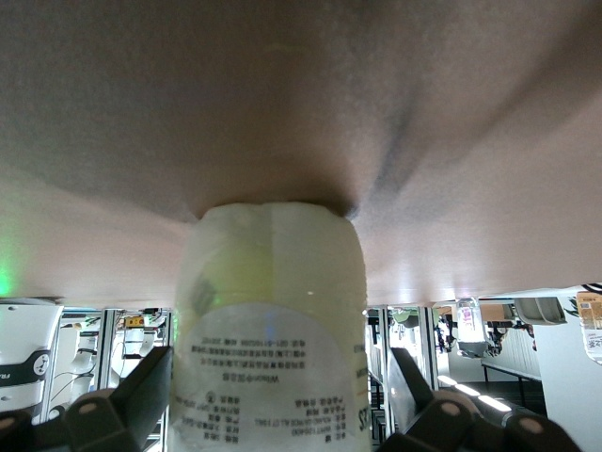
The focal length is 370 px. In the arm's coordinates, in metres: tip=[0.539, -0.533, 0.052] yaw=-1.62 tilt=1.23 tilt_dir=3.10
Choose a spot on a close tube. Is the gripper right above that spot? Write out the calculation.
Close tube: at (272, 330)
Spot straight below the gripper: (278, 235)
Offset right in the picture ~ 0.002 m
Offset up in the picture ~ 0.063 m, after correcting for the viewing angle (in raw pixels, the point is below the landing spot)
Picture right, in the arm's axes = (cos(yaw), sin(yaw)) = (cos(-1.62), sin(-1.62)) = (-0.049, -0.999)
Picture up, in the arm's axes = (-sin(yaw), cos(yaw)) = (0.999, -0.049)
Move = offset right * picture right + offset up * picture up = 0.002 * (-0.049, -0.999) + 0.063 * (0.999, -0.049) = (0.063, -0.005) m
New position = tip + move = (0.539, -0.533) + (0.063, -0.005) = (0.602, -0.538) m
Length of the move = sqrt(0.063**2 + (-0.005)**2) = 0.063 m
Lined up (within 0.02 m)? 0.063 >= 0.02, so no
